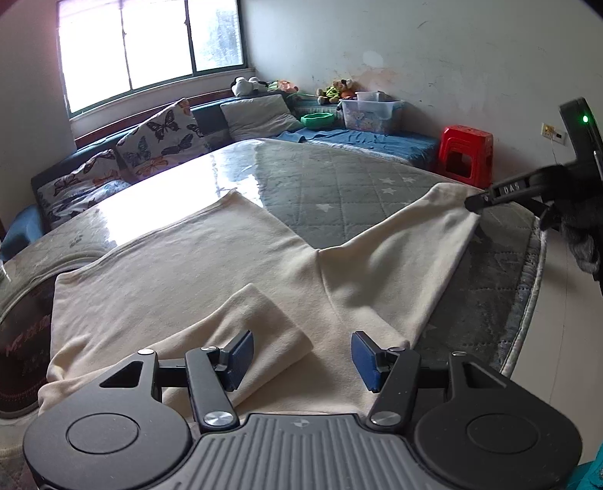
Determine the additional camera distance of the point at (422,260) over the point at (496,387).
Around 17.3 centimetres.
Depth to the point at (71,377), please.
Around 15.0 centimetres.
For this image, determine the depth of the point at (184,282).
Around 24.3 centimetres.
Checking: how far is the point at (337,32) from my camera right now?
Around 186.1 centimetres.
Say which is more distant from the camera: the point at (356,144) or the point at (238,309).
The point at (356,144).
